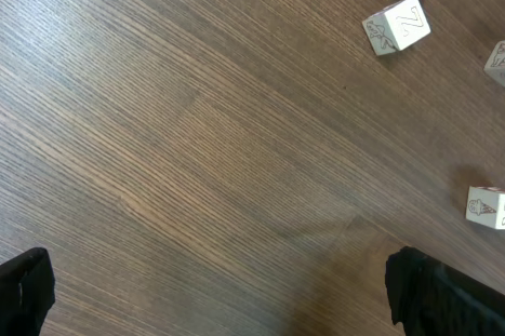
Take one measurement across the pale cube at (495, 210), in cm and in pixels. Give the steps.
Actual span ≈ 3.2 cm
Edges: (493, 227), (499, 189)
Span in the image = √((499 - 493)² + (227 - 189)²) = 38 px
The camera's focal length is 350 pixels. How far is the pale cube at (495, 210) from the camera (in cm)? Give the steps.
Distance from the camera = focal length · actual span / span in the image = 350 · 3.2 / 38 = 29.5 cm
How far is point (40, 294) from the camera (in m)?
0.089
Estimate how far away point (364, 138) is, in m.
0.286
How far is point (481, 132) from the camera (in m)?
0.309
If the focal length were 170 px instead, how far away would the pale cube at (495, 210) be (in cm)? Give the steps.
Distance from the camera = focal length · actual span / span in the image = 170 · 3.2 / 38 = 14.3 cm
